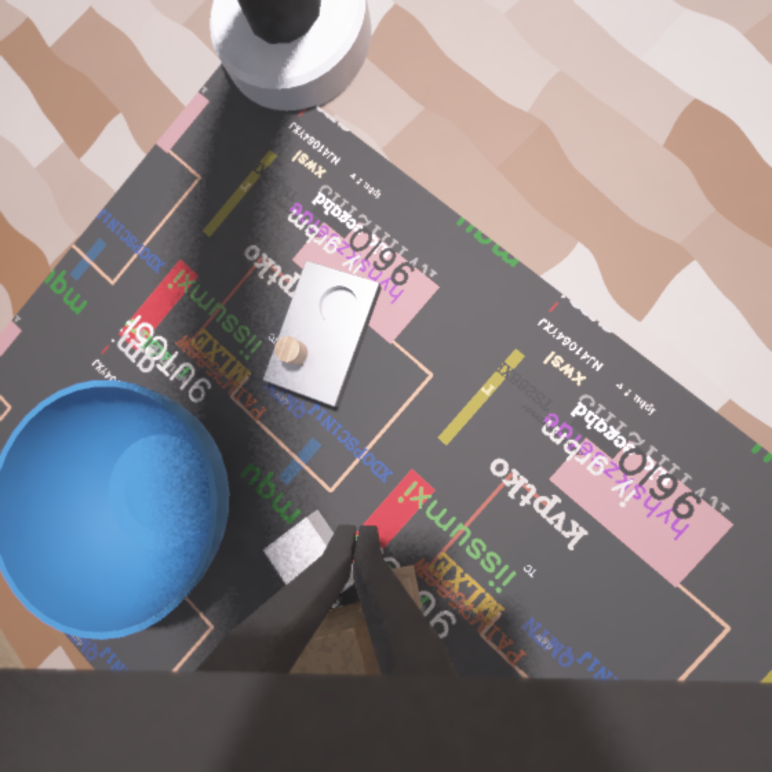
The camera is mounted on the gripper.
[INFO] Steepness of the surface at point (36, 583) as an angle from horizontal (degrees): 81
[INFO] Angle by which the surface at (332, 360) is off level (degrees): 0
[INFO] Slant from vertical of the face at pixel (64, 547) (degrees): 29
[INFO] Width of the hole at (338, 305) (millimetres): 21
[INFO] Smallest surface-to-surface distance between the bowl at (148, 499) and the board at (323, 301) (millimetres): 38
